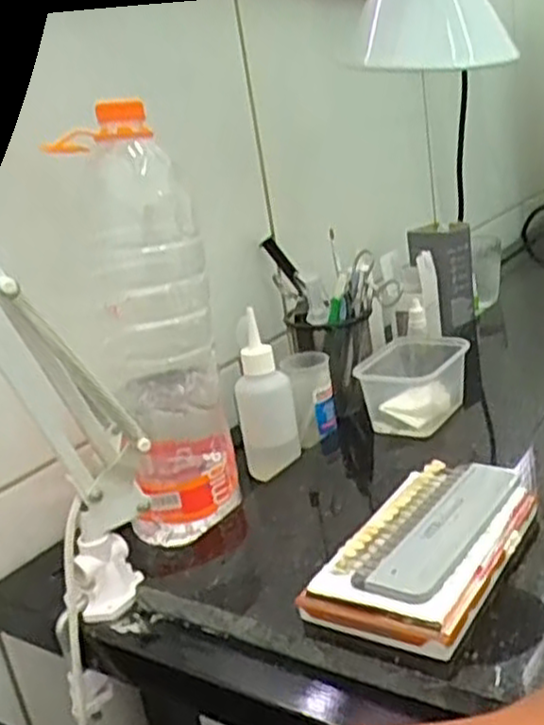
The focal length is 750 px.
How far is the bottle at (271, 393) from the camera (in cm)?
63.4
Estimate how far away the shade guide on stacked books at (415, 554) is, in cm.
47.1
